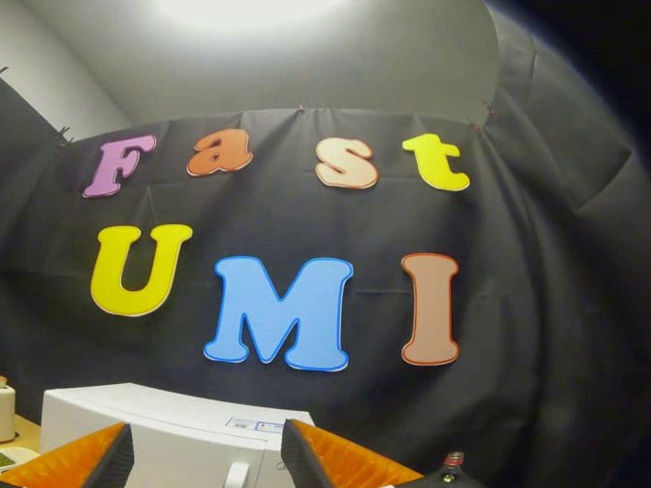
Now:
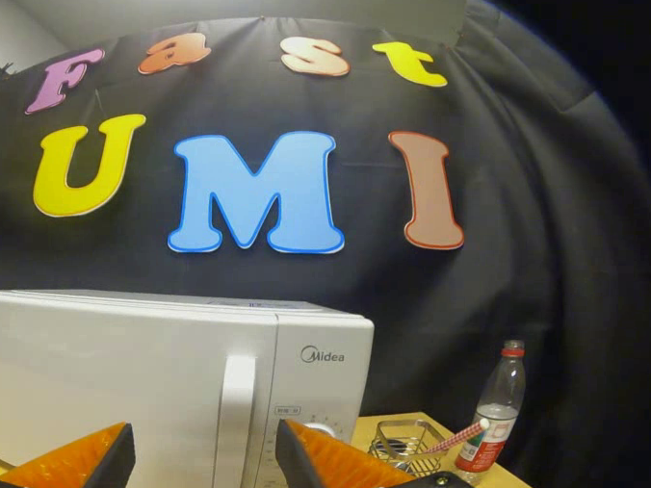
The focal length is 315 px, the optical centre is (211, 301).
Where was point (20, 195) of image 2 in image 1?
[78, 284]
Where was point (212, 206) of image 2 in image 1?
[242, 325]
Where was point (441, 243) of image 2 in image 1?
[435, 359]
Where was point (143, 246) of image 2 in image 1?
[182, 350]
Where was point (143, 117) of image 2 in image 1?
[189, 230]
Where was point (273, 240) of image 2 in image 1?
[290, 358]
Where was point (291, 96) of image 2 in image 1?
[320, 213]
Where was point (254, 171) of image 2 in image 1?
[281, 296]
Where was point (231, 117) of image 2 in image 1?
[265, 236]
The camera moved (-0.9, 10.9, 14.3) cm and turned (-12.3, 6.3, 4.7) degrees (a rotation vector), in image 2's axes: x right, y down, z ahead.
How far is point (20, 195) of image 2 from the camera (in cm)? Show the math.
Match in image 1: (78, 284)
Lens distortion: too large to triangulate
Depth ≈ 66.9 cm
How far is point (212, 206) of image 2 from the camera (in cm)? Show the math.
Match in image 1: (242, 325)
Lens distortion: too large to triangulate
Depth ≈ 57.9 cm
